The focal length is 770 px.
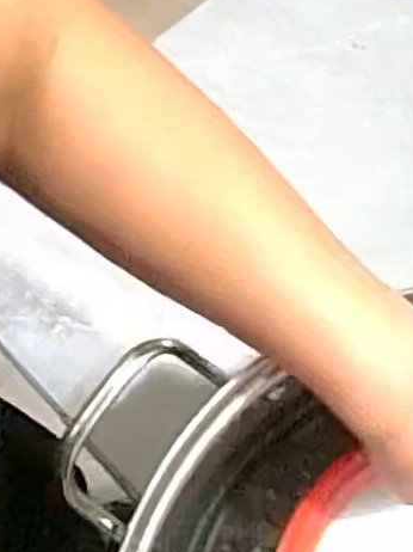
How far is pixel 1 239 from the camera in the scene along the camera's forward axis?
62.6 centimetres

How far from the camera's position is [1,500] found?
541 millimetres

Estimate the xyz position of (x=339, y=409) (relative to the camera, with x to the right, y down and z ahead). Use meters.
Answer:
(0.058, 0.057, 0.332)

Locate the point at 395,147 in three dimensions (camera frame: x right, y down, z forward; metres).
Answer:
(0.158, -0.107, 0.621)

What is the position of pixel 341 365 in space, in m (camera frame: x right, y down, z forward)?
(0.057, 0.037, 0.320)

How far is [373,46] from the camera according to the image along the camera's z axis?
66.0 centimetres

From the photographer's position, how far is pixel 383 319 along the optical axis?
32.6cm

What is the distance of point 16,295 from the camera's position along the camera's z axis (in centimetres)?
61.4

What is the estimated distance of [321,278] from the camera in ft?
1.042

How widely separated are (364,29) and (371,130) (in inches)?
4.22

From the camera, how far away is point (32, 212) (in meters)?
0.622

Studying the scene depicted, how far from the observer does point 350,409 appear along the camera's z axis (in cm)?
32.8

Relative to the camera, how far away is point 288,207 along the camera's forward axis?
1.045ft
